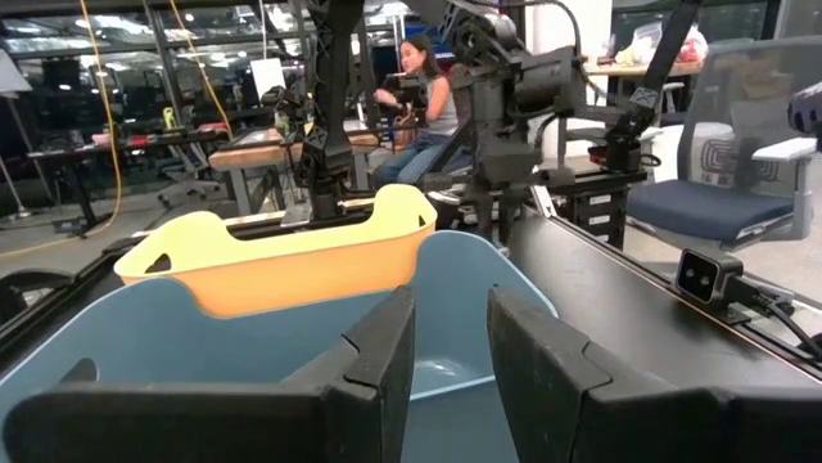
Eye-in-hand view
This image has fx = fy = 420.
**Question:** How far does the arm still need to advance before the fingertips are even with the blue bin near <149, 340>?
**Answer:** The blue bin near <149, 340> is 16.3 cm ahead.

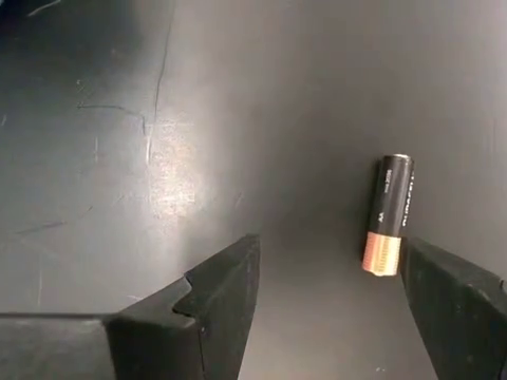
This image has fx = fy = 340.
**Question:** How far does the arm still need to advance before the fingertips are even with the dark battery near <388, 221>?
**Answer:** The dark battery near <388, 221> is 3.5 cm ahead.

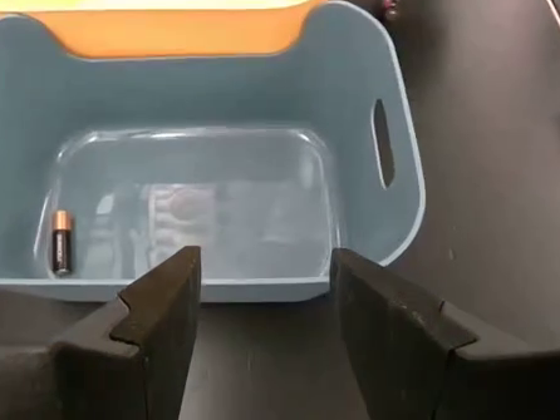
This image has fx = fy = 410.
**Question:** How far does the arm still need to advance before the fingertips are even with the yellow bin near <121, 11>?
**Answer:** The yellow bin near <121, 11> is 20.4 cm ahead.

